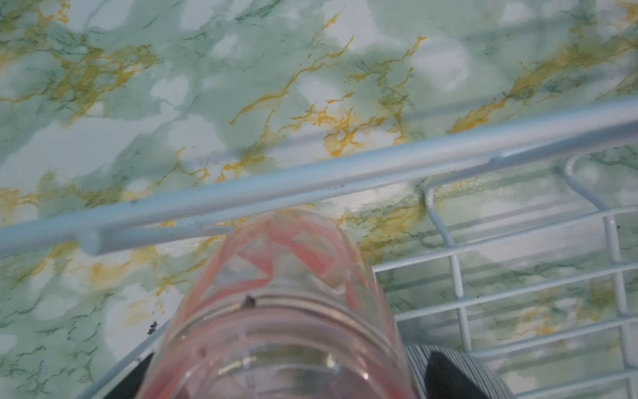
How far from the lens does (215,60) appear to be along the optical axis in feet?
0.526

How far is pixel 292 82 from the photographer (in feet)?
0.544

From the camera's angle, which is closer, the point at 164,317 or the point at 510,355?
the point at 164,317

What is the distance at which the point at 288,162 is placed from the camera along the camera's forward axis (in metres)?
0.168

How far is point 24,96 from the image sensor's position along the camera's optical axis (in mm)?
150

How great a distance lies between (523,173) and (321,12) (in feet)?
0.469

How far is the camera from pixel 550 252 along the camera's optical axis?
188 millimetres

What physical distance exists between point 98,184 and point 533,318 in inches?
10.21

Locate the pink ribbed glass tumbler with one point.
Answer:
(278,271)

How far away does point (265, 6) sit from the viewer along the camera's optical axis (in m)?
0.162

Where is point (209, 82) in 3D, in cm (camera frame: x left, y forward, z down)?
(6.1, 16.1, -6.0)

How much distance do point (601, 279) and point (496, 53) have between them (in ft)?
0.454

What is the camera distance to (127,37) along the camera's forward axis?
15.4cm

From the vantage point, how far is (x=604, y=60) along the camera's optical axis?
0.607 feet

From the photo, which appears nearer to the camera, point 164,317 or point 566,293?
point 164,317

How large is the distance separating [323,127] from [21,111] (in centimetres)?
16.5

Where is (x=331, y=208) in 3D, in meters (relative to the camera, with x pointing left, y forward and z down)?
(-0.006, 0.173, 0.004)
